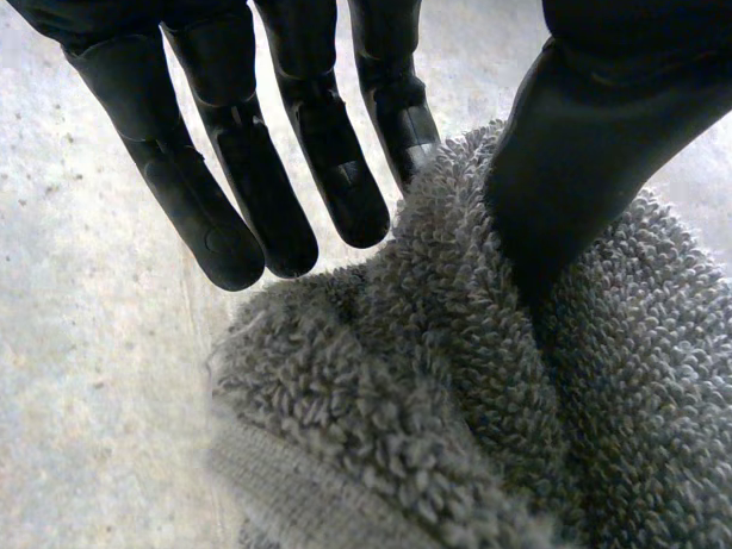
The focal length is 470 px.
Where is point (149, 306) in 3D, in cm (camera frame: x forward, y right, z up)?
(65.5, -30.4, -4.5)

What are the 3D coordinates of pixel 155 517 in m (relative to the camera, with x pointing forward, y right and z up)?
(0.572, -0.261, -0.303)

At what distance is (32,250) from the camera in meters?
0.615

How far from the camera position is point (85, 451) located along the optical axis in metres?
0.564

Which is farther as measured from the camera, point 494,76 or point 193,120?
point 494,76

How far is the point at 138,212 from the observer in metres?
0.693

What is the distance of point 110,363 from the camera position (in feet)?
1.998

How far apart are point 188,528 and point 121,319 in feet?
0.940

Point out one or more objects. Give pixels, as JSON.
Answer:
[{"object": "towel", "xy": [459, 419]}]

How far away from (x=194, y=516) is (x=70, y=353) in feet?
0.862

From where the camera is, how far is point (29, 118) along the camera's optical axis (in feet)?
2.199

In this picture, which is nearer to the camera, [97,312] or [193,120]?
[97,312]

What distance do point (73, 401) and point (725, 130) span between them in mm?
1958

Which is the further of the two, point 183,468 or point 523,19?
point 523,19

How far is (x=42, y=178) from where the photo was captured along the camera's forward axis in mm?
650

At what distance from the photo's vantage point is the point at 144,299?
65.5 centimetres

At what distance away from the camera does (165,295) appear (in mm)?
669

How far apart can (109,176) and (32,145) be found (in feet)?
0.340
